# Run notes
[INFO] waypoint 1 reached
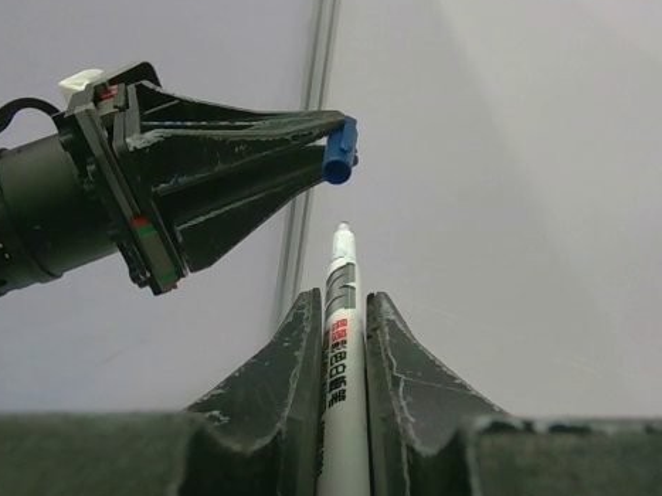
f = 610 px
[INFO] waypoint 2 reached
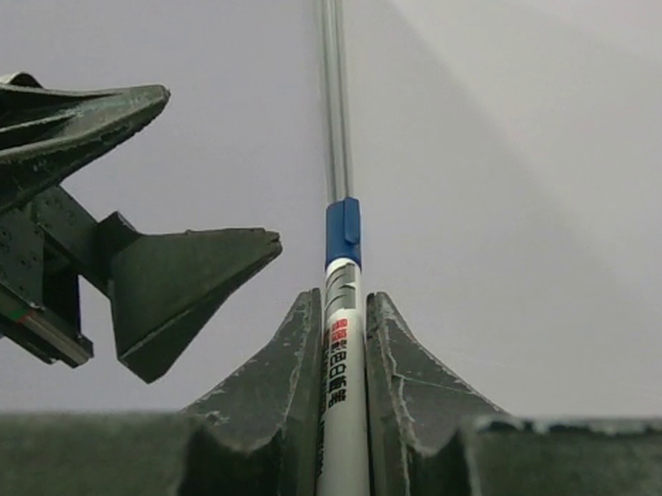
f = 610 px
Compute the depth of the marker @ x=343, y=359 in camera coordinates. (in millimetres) 123
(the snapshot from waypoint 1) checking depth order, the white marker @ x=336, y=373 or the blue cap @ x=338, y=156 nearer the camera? white marker
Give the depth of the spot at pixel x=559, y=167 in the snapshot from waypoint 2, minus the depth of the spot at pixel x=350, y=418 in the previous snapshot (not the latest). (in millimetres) 645
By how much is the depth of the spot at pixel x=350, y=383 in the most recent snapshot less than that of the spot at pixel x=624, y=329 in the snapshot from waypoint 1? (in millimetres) 615
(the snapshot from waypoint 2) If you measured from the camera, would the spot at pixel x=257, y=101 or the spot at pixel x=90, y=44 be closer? spot at pixel x=90, y=44
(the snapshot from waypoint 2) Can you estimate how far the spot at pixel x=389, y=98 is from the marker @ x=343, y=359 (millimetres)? 832
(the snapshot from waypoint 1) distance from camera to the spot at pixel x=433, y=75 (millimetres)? 862
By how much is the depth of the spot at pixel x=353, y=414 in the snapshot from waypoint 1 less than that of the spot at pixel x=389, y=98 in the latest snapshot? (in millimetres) 805
